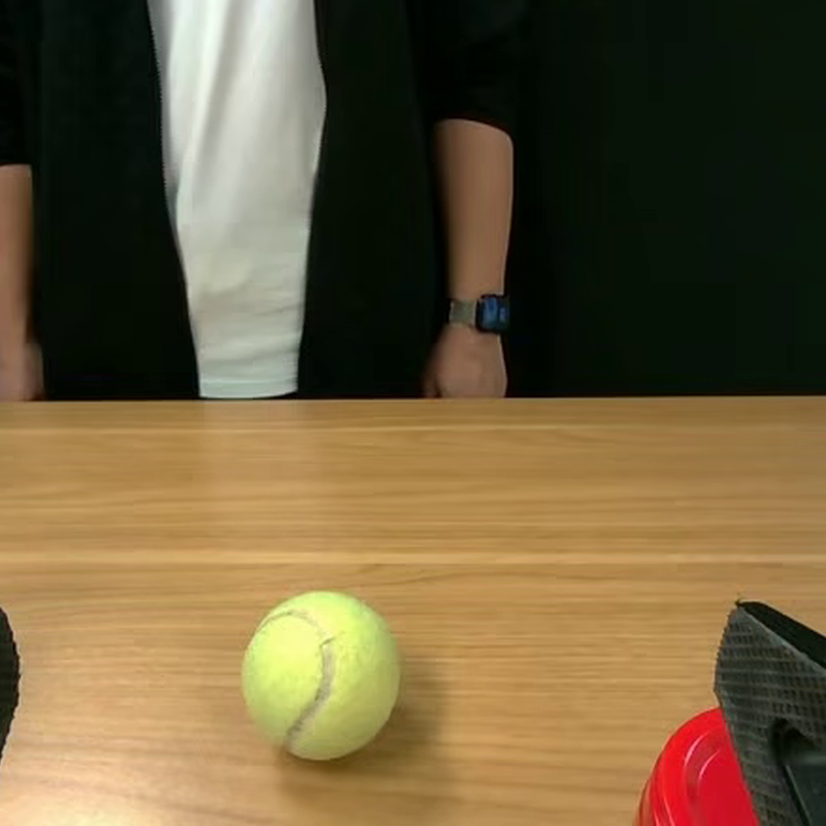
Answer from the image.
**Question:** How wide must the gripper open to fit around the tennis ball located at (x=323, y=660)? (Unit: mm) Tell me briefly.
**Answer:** The tennis ball located at (x=323, y=660) is approximately 63 mm in width.

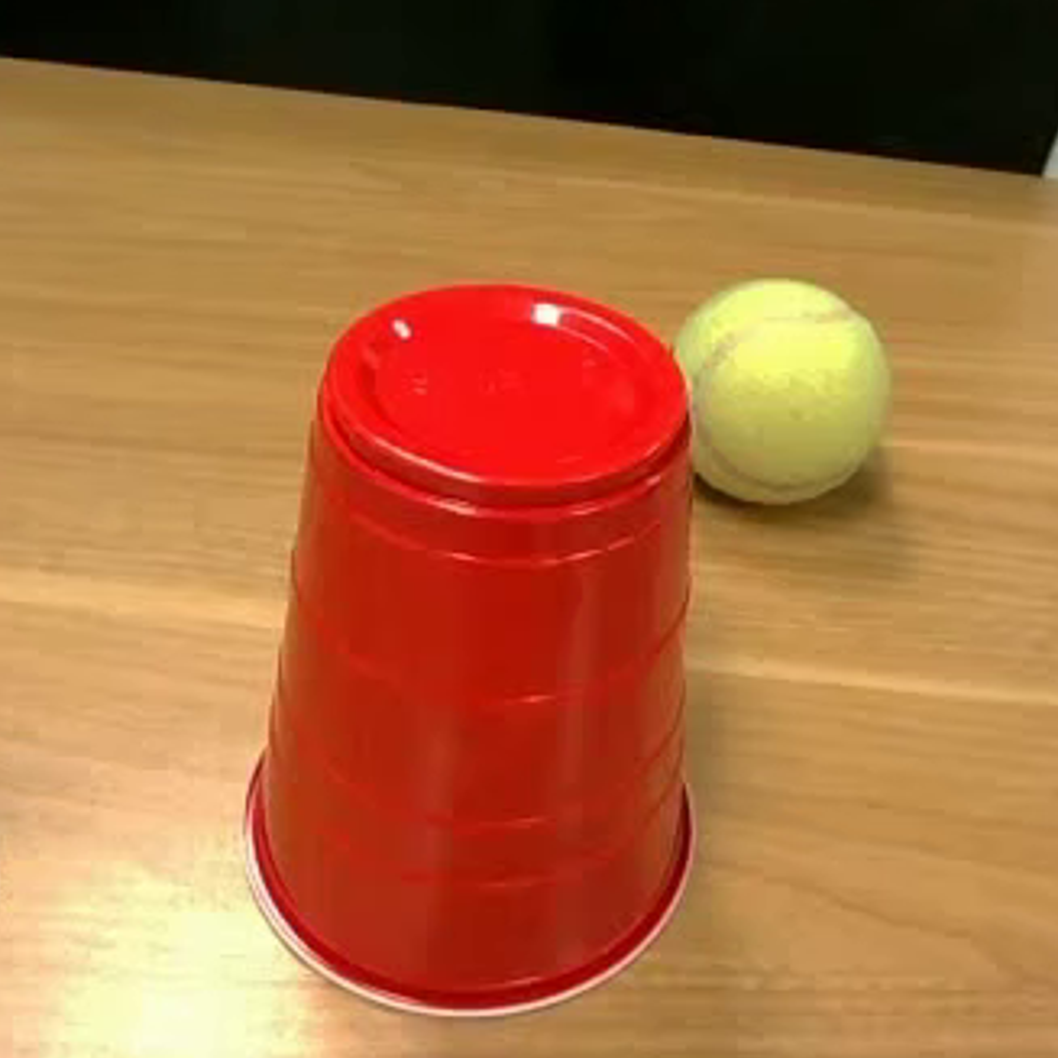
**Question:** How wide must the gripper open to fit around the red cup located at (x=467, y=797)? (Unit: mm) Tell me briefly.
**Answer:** The red cup located at (x=467, y=797) is approximately 70 mm in width.

